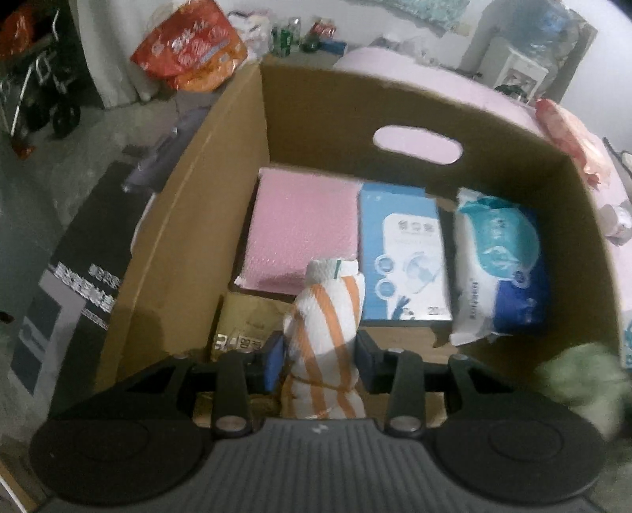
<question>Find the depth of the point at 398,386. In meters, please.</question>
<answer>0.074 m</answer>
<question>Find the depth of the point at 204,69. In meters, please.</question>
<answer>0.925 m</answer>
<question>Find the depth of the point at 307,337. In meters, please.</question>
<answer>0.136 m</answer>
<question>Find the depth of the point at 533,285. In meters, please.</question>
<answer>0.193 m</answer>
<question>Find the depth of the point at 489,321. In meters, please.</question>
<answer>0.191 m</answer>
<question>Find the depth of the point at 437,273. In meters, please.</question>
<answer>0.219 m</answer>
